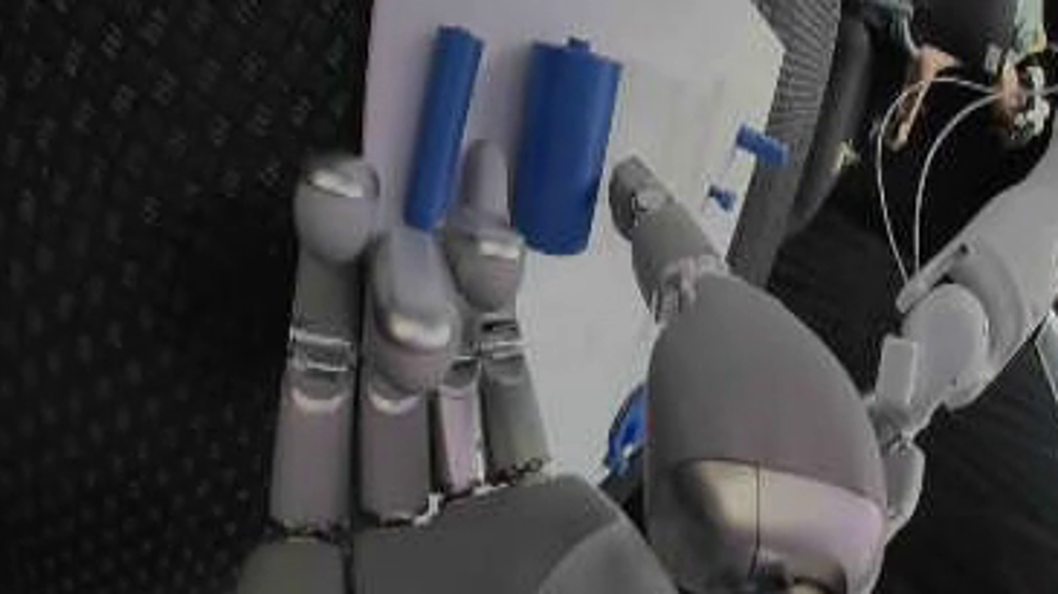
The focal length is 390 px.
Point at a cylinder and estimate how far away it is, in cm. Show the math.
Position in the image: (569, 102)
Edge pixels: (523, 140), (603, 154)
Size in pixels = sqrt((603 - 523)^2 + (154 - 140)^2) = 81 px
Physical size ≈ 3.0 cm
Depth = focal length * physical size / size in pixels = 390 * 3.0 / 81 = 14.4 cm
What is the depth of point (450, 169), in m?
0.112
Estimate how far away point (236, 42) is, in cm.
7.6
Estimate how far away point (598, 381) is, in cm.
28.4
